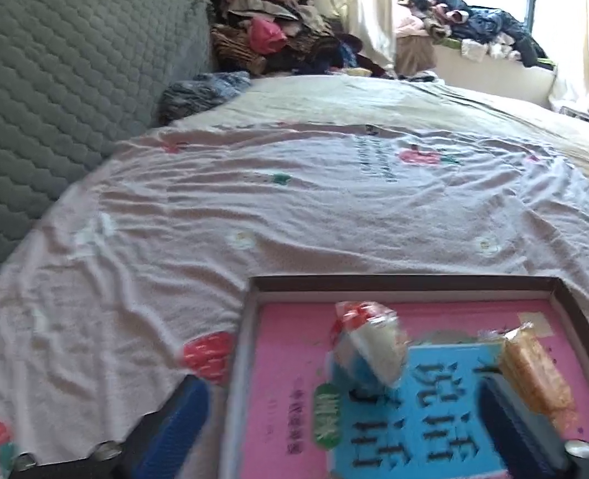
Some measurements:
the surface at <94, 77> or the surface at <118, 138> nearer camera ... the surface at <94, 77>
depth at the surface at <379, 111> ... 0.886 m
the surface at <499, 469> z-depth ... 0.163 m
distance the round wrapped snack @ <368, 345> to the surface at <379, 111> ... 0.819 m
